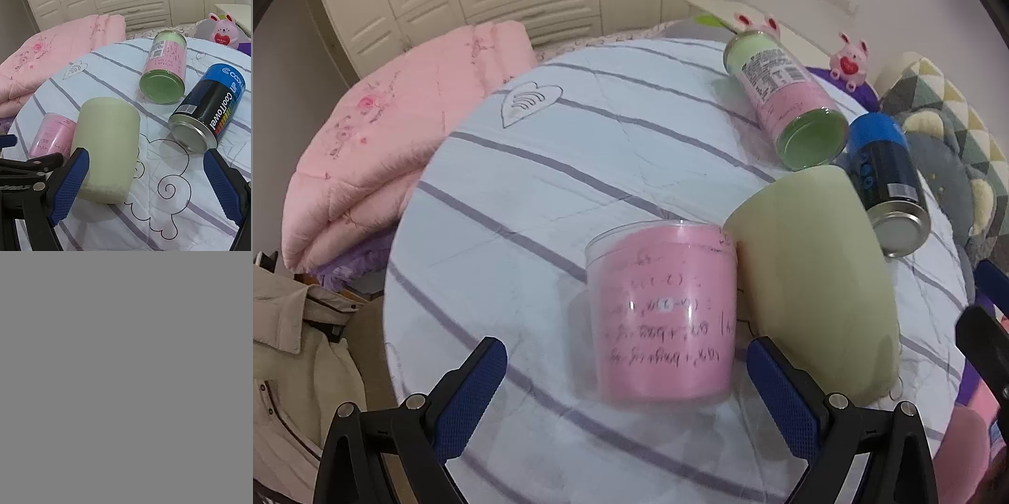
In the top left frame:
closest between the pink-green canister located at (165, 69) and the green cup located at (105, 149) ... green cup
gripper opening for the pink-green canister located at (165, 69) (millimetres) ... 62
